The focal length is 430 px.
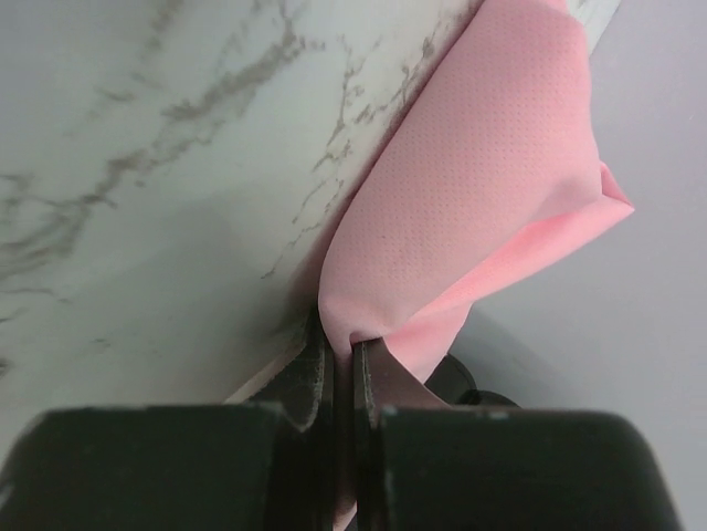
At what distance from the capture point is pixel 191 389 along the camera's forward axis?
112 mm

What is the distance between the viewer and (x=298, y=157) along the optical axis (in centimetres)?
9.1

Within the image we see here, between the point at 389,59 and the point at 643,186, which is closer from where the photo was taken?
the point at 389,59

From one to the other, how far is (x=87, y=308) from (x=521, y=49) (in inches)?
4.36

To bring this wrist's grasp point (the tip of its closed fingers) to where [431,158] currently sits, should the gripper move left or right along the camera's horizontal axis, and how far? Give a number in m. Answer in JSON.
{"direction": "right", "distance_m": 0.022}

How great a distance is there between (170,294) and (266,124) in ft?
0.123

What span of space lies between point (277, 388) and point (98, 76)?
0.198 feet

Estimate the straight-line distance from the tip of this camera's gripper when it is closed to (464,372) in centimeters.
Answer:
25.2

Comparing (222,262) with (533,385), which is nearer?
(222,262)

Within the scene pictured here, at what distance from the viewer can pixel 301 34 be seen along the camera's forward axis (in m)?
0.071

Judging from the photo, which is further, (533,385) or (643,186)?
(533,385)

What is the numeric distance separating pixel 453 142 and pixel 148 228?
0.248ft

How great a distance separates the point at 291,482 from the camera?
4.4cm

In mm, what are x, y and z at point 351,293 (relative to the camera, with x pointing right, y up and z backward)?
(0, -7, -117)

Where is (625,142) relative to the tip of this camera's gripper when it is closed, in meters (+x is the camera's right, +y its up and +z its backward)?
(0.174, 0.099, -0.120)

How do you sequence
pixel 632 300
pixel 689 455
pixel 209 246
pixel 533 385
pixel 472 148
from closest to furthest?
pixel 209 246, pixel 472 148, pixel 632 300, pixel 689 455, pixel 533 385

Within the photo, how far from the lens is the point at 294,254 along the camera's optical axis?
11.4 cm

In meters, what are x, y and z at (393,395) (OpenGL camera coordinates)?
(0.008, -0.024, -0.081)

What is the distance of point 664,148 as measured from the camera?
0.257 meters

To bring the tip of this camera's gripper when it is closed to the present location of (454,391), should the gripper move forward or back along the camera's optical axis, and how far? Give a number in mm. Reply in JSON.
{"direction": "forward", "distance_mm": 203}

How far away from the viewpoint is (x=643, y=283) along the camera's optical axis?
0.298 meters

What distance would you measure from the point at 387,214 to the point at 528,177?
0.038 meters

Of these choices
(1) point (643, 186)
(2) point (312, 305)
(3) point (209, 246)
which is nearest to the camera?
(3) point (209, 246)

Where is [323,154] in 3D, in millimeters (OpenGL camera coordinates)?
(-6, 25, -97)

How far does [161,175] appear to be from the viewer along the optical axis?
6.6 centimetres

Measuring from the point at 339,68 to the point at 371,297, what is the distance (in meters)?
0.058

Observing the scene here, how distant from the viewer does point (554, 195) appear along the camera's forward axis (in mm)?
124
